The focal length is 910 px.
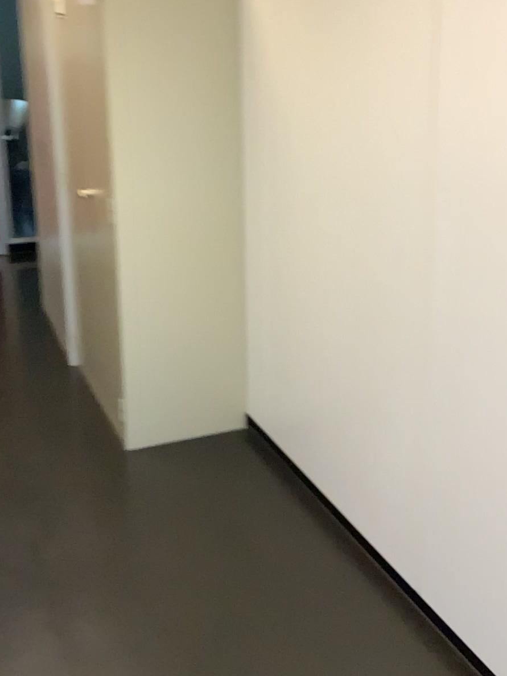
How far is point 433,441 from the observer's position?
2361 mm

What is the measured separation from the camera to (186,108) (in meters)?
3.39

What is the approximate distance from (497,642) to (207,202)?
195 cm

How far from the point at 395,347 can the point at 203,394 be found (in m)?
1.45

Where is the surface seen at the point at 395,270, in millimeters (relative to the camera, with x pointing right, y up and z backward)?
(378, 179, -2409)

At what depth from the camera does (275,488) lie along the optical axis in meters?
3.32

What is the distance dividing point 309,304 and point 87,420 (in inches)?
52.9

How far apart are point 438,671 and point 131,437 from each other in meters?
1.64

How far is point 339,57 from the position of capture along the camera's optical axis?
98.5 inches

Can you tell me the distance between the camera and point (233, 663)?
2455 millimetres

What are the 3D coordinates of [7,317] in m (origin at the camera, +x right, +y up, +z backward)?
(-1.33, 0.12, -5.05)

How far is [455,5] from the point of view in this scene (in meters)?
1.96

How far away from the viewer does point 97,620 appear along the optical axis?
2.63 m

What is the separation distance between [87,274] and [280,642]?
1.76m

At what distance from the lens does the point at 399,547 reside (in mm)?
2612

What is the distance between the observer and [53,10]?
11.8ft

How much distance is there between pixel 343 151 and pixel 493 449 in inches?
37.8

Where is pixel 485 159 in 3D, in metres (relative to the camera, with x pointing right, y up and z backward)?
(0.51, 0.39, -1.96)
